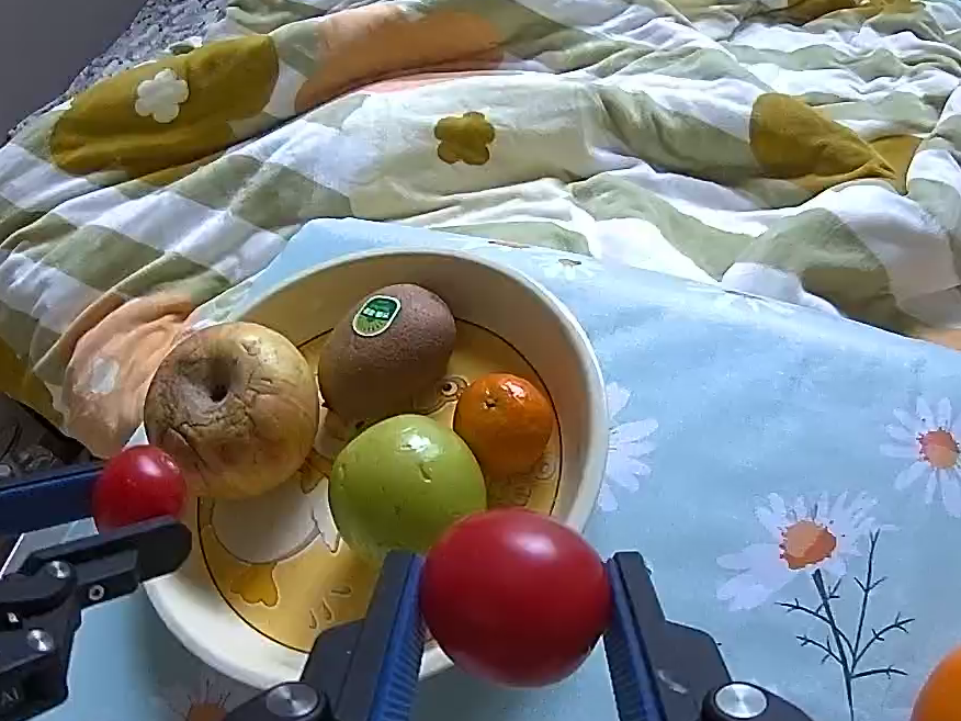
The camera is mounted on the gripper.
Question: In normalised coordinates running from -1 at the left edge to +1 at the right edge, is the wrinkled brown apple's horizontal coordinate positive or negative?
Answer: Negative.

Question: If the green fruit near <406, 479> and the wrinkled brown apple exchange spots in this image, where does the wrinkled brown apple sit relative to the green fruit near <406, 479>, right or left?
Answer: Right.

